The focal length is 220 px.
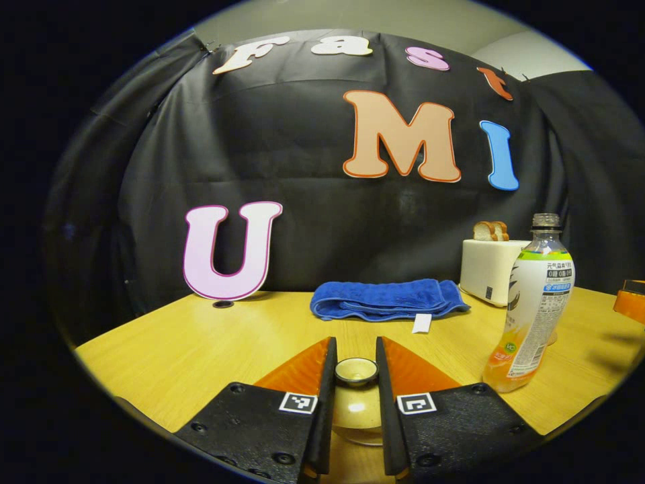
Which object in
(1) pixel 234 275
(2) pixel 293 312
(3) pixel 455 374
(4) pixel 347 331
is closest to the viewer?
(3) pixel 455 374

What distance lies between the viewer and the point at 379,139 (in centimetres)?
58.8

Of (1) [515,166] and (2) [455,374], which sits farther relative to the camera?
(1) [515,166]

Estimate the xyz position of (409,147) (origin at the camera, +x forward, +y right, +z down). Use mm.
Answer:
(587, 266, -348)

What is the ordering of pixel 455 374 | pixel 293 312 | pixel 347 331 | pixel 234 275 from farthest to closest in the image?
pixel 234 275 > pixel 293 312 > pixel 347 331 > pixel 455 374

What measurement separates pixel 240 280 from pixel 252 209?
0.254 metres

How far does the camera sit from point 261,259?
616 mm

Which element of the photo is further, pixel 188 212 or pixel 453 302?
pixel 188 212

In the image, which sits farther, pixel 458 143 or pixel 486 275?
pixel 458 143

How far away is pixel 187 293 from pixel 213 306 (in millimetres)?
226

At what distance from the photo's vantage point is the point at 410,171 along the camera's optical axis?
0.606 m

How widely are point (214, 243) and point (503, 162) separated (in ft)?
3.699

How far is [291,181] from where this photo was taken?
2.105ft

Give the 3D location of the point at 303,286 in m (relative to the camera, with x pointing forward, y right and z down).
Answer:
(0.673, -0.064, 0.161)

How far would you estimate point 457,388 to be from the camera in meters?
0.057

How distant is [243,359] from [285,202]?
19.96 inches

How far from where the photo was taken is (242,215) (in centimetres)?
65.8

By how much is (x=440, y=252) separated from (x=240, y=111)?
0.928 m

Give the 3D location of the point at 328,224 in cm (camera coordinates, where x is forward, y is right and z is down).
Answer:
(65.3, 1.7, -6.1)

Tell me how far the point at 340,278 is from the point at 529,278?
58.6cm

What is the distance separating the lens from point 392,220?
642 millimetres

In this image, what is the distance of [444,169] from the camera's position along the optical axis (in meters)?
0.602

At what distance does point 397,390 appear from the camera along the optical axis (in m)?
0.071
